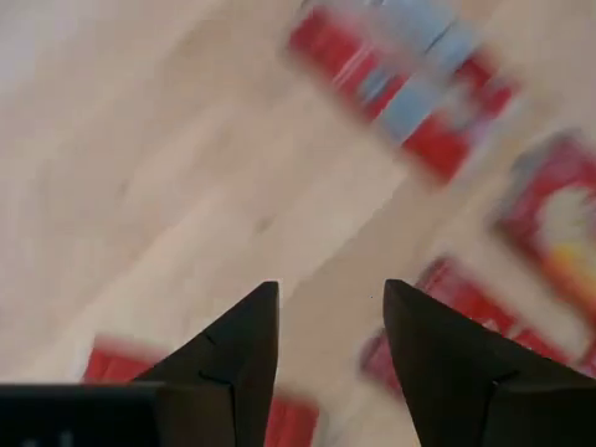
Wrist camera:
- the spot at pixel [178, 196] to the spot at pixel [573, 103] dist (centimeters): 32.4
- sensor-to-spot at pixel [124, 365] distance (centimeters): 26.9
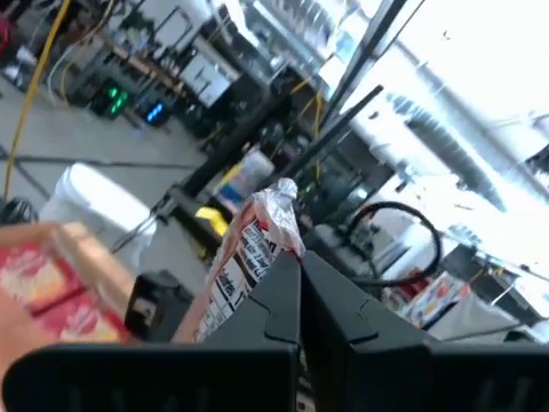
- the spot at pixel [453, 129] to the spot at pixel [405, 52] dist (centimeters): 96.9
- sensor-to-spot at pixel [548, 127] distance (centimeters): 329.0
